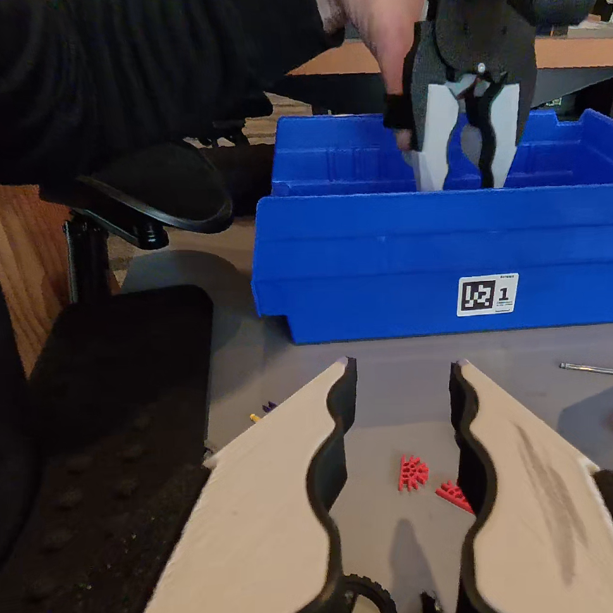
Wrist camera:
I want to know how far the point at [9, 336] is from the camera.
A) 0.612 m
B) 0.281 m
B)
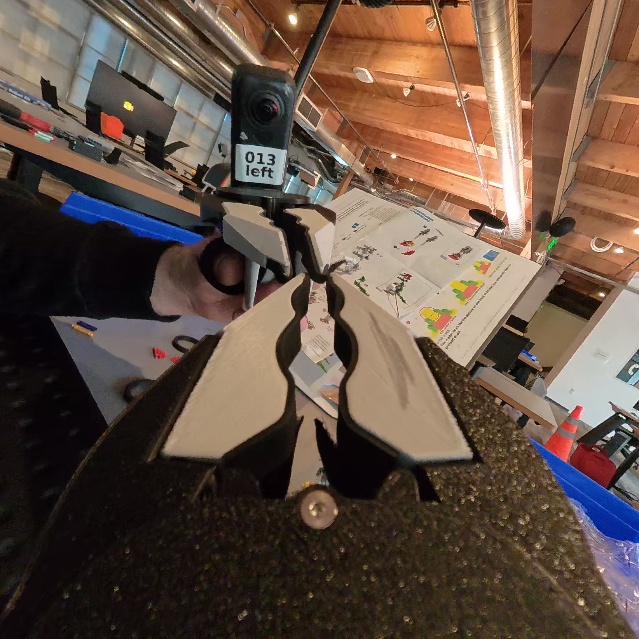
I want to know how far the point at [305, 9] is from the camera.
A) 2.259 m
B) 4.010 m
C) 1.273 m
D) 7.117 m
B)
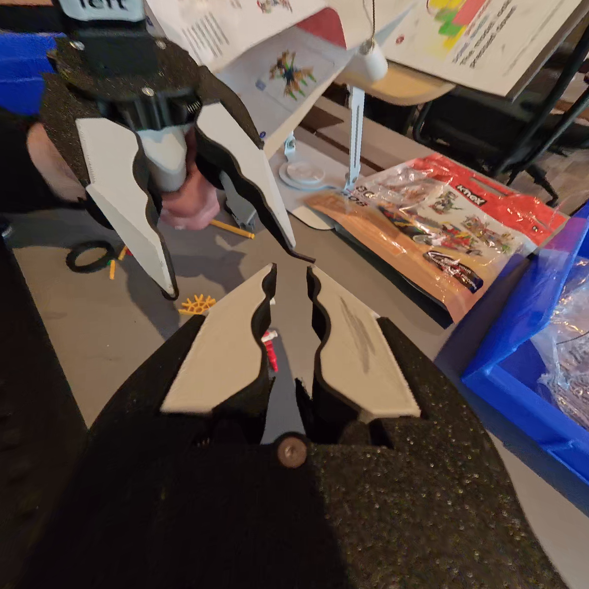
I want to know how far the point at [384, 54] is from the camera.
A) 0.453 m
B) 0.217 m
B)
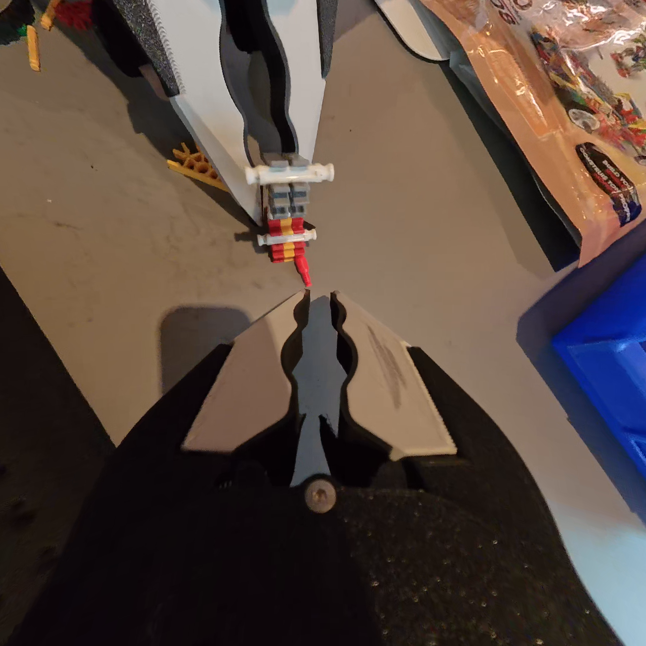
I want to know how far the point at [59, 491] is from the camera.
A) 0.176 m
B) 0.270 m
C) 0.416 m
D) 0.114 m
D)
